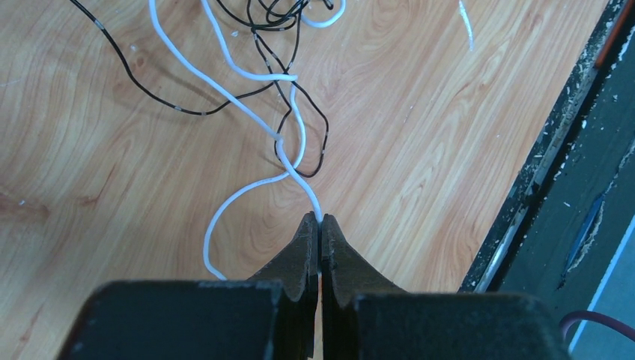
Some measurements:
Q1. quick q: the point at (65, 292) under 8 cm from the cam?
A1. no

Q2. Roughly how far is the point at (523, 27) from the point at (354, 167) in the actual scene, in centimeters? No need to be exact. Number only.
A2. 17

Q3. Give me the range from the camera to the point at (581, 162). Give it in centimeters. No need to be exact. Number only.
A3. 29

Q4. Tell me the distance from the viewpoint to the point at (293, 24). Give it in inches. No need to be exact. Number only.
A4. 7

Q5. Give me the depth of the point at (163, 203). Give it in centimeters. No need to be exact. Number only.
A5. 18

